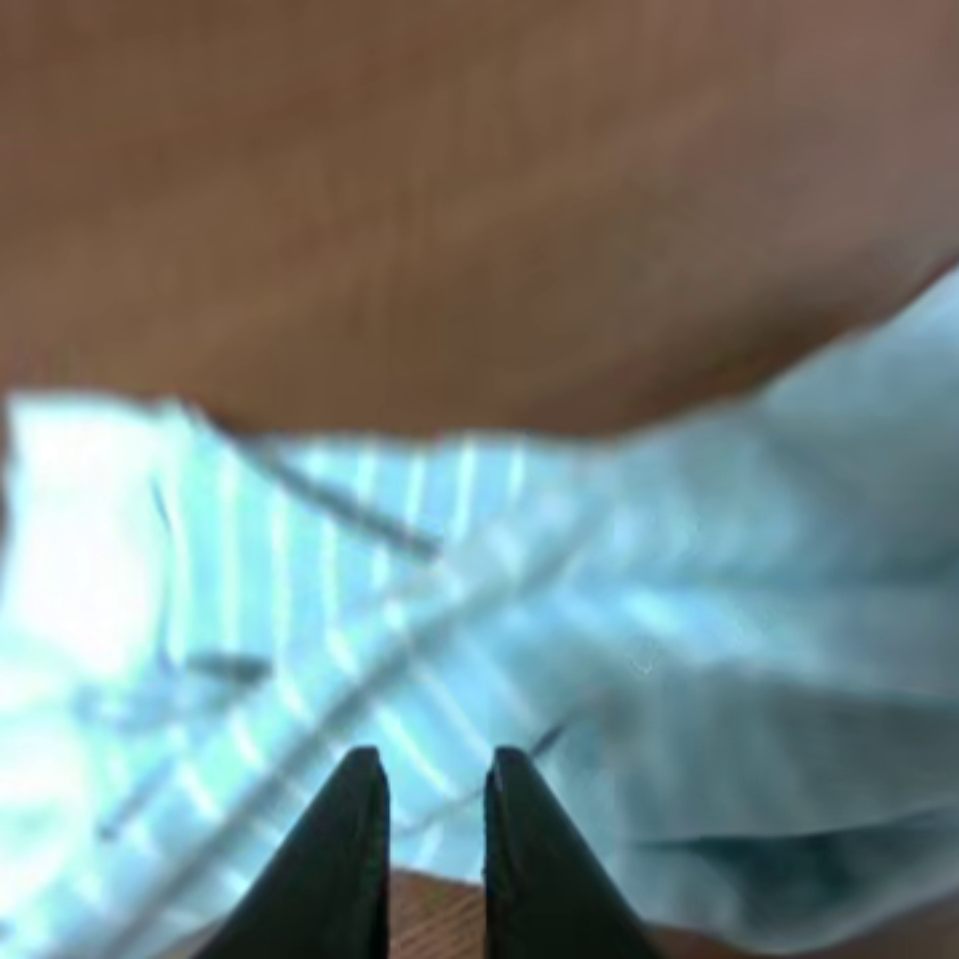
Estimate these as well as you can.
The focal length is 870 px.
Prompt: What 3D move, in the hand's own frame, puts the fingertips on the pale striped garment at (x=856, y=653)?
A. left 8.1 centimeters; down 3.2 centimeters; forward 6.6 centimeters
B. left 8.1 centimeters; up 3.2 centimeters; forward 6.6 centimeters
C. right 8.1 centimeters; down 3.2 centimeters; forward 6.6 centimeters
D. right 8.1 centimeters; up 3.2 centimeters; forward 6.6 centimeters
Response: C

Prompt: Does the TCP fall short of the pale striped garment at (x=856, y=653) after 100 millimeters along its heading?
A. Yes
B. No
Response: B

